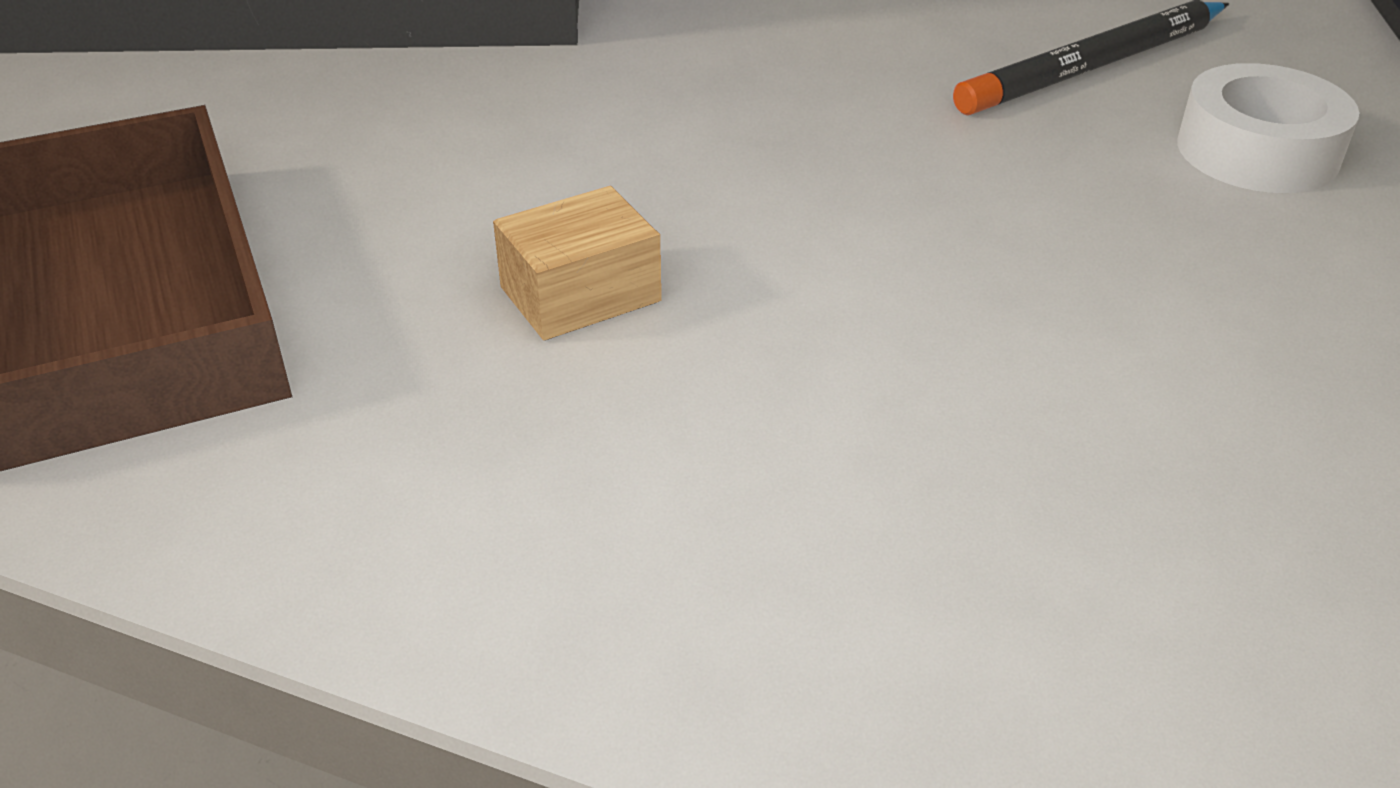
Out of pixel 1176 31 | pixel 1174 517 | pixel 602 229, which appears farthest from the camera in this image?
pixel 1176 31

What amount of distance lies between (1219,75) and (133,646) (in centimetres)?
36.3

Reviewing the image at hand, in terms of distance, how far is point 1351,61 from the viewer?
0.477 metres

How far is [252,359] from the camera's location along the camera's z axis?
1.048 ft

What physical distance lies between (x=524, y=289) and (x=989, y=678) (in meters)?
0.159

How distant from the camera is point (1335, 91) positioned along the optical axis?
419mm

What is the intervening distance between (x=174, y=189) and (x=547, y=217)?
13.1cm

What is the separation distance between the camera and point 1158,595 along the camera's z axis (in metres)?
0.282

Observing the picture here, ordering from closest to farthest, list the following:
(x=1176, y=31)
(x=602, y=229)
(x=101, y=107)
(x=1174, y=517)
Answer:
1. (x=1174, y=517)
2. (x=602, y=229)
3. (x=101, y=107)
4. (x=1176, y=31)

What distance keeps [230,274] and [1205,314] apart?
0.272 meters

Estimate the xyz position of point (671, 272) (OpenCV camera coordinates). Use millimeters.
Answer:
(-8, -35, 373)

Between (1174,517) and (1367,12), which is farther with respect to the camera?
(1367,12)

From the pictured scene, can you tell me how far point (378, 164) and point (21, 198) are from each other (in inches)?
4.11

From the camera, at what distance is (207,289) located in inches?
14.21

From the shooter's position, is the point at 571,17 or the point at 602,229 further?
the point at 571,17

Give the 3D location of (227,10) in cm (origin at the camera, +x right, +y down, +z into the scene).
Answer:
(-17.0, -13.8, 47.0)

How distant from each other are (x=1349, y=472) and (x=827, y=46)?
0.826 ft

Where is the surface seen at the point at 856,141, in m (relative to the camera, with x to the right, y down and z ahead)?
(0.052, -0.083, 0.431)

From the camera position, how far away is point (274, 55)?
477mm

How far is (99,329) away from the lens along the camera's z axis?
34.7 centimetres

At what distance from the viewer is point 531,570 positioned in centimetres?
28.7

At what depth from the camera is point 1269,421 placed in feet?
1.069
